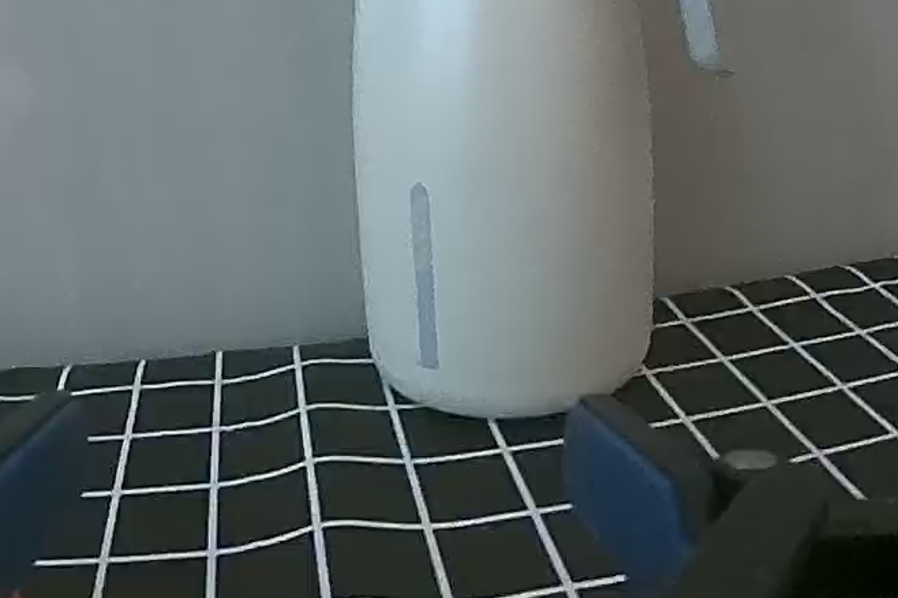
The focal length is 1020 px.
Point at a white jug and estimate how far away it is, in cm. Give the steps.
Position in the image: (498, 66)
Edge pixels: (354, 84), (646, 84)
Span in the image = 646 - 354 = 292 px
Physical span: about 11.9 cm
Distance = focal length * physical span / span in the image = 1020 * 11.9 / 292 = 41.6 cm
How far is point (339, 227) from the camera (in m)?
0.520
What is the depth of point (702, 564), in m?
0.072
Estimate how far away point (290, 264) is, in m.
0.522
